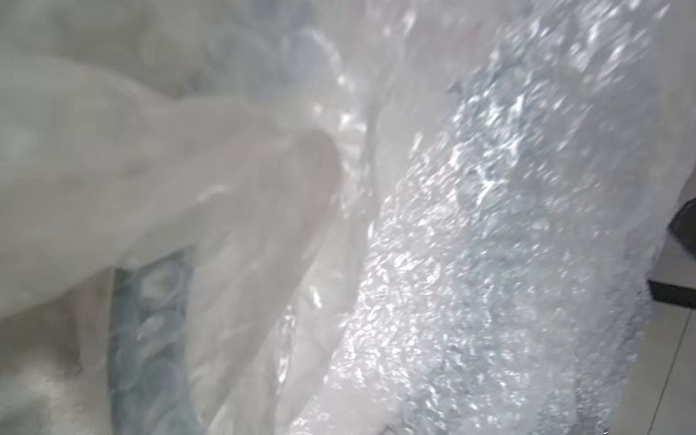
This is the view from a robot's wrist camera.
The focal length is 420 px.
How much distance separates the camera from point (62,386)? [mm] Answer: 86
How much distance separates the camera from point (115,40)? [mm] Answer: 84
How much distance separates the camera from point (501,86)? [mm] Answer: 181
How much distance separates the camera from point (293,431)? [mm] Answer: 146
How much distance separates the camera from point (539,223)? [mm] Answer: 224
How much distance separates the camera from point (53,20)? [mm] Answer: 77
